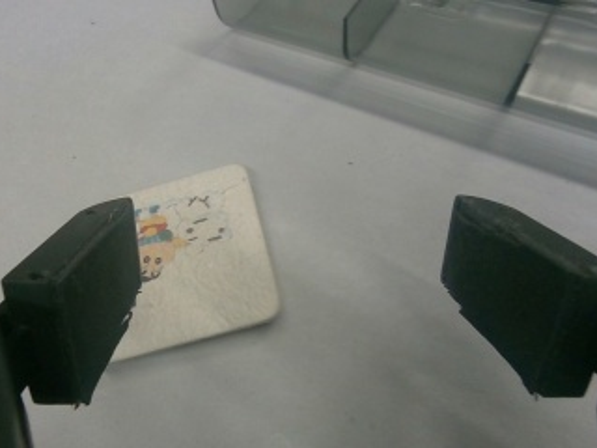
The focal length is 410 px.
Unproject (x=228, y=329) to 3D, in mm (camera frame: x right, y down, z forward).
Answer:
(-20, 30, 114)

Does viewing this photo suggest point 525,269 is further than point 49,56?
No

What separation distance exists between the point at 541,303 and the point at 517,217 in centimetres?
2.0

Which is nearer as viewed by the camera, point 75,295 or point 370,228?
point 75,295

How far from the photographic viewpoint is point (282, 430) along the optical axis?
10.5 centimetres

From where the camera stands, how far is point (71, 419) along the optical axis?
10.9 cm

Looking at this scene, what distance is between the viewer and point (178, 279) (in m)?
0.121

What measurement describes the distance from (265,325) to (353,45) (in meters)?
0.107

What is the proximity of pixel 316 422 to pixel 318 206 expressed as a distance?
0.065 metres

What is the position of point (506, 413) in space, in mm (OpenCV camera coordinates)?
(51, 47, 105)

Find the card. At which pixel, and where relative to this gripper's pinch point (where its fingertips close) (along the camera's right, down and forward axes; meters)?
(213, 264), offset (-0.025, 0.006, 0.010)

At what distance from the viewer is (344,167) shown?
142mm

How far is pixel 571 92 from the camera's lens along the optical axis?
148 millimetres

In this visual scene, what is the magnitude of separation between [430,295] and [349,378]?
3.3 cm

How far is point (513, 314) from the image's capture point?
3.09 inches

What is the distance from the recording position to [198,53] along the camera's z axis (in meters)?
0.177

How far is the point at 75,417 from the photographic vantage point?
109 millimetres

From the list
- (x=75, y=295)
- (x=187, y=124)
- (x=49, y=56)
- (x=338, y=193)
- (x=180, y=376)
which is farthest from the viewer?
(x=49, y=56)
